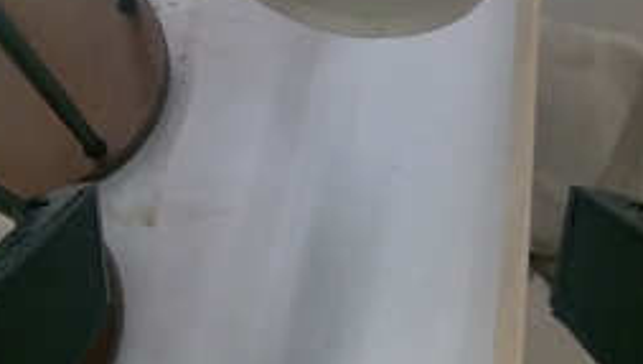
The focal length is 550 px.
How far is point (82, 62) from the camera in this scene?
0.722ft

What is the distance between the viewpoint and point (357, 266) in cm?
21.8

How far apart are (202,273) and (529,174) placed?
0.142 metres

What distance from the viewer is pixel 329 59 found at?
0.801 ft

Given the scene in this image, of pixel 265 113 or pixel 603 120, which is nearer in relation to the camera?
pixel 265 113

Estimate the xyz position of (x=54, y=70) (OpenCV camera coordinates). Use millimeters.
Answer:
(-108, -45, 218)

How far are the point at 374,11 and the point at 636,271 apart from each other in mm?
68

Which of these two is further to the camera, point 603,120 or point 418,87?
point 603,120

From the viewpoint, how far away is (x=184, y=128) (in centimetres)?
22.8

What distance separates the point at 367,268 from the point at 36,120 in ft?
0.468

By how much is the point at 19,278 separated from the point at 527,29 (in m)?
0.246

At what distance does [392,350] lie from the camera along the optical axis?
21.0 cm

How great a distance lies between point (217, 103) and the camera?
0.763 ft

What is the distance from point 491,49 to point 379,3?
0.508ft

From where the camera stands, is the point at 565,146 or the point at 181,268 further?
the point at 565,146

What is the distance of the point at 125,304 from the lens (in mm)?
204

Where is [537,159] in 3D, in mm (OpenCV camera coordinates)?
(150, -16, 399)

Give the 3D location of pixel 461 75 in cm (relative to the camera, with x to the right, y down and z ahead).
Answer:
(6.0, -4.6, 24.8)

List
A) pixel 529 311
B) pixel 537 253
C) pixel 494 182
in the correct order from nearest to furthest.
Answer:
pixel 494 182
pixel 529 311
pixel 537 253

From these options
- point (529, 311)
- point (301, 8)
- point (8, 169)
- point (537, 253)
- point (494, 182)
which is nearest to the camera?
point (301, 8)

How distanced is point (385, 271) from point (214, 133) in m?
0.089

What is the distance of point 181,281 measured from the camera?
0.209m

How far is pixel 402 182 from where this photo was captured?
0.231 m
